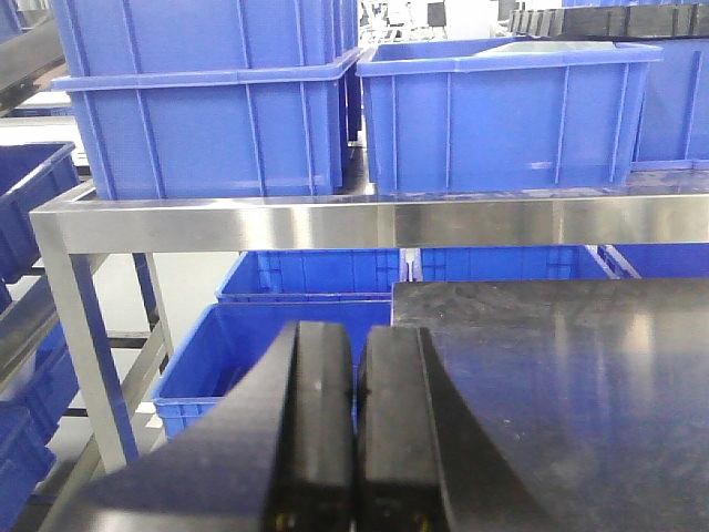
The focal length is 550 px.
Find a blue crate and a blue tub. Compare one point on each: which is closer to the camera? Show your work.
Blue crate: at (461, 121), depth ≈ 66.2 cm
Blue tub: at (334, 274), depth ≈ 142.2 cm
Comparison: 66.2 < 142.2
Closer: blue crate
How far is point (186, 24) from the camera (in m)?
0.632
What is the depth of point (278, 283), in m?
1.441
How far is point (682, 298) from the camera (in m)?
0.595
